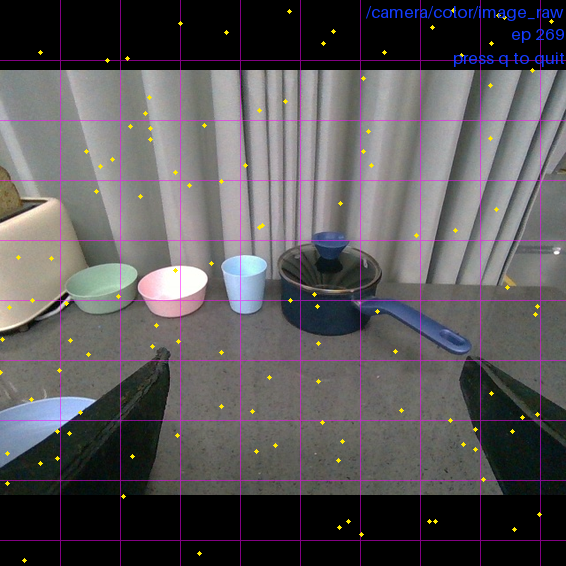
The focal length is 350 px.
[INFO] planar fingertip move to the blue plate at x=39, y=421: Left: 27.5 cm, down: 24.8 cm.
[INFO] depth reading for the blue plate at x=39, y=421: 38.0 cm.
